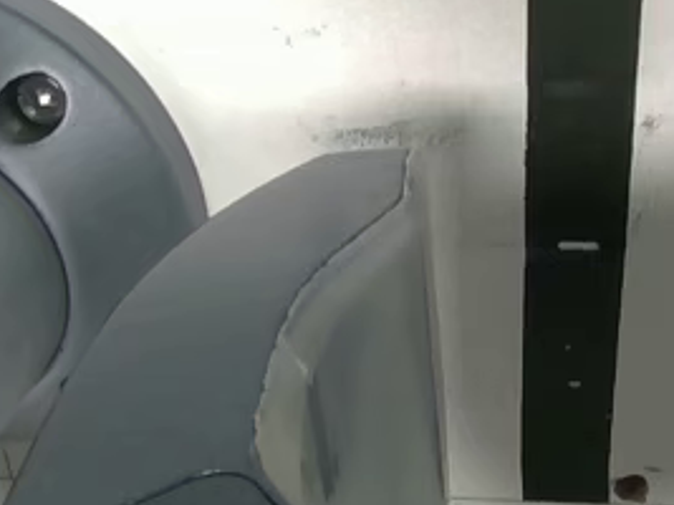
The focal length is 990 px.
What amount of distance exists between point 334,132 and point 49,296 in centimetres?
6.0

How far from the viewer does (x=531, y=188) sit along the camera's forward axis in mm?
189

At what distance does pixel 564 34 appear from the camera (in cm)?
17.3

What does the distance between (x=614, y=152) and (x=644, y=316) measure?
38 millimetres

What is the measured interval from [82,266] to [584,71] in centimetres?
10.0

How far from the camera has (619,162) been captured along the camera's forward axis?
0.603ft

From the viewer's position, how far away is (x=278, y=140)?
192 mm

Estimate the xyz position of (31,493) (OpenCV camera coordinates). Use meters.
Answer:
(-0.024, 0.019, 0.079)

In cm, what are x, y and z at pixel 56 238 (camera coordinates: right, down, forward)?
(-5.1, -0.3, 18.4)

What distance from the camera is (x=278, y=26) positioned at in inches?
7.12

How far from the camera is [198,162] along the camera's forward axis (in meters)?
0.197

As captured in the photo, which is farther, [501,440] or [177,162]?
[501,440]

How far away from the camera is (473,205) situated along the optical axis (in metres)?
0.193

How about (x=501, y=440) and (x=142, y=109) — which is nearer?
(x=142, y=109)

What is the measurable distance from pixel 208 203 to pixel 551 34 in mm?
76

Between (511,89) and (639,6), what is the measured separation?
2.7cm

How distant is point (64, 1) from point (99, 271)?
0.050 metres

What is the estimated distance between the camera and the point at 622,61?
17.4 cm

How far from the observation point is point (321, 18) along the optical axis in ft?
0.587

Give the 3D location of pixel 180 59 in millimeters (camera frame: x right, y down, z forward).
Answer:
(-29, -36, 187)
